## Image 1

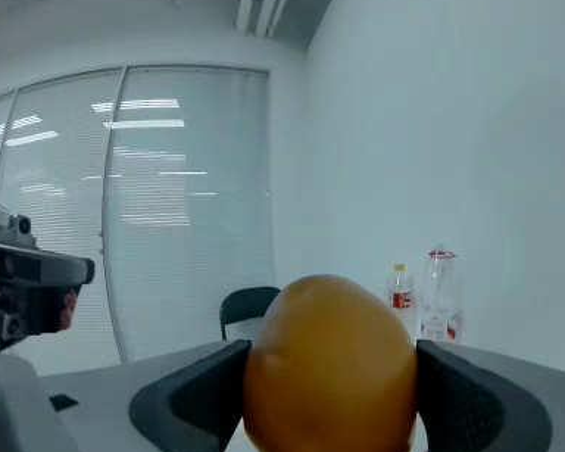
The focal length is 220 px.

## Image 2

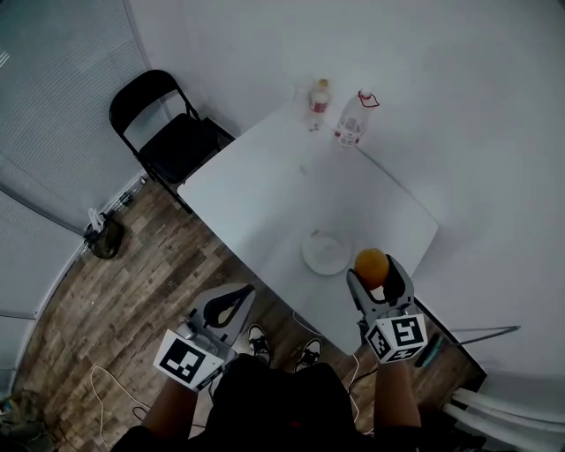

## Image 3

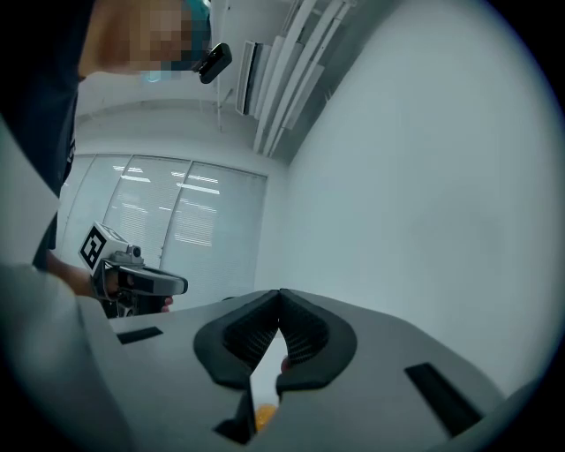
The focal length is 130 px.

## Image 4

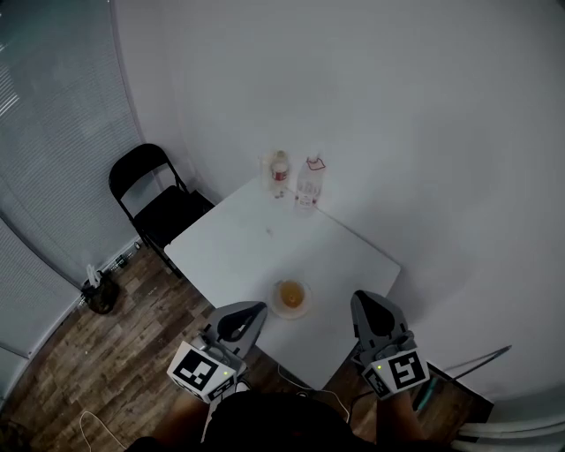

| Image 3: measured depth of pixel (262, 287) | 1.44 m |
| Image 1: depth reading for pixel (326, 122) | 1.22 m |
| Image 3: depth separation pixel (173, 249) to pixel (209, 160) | 0.38 m |
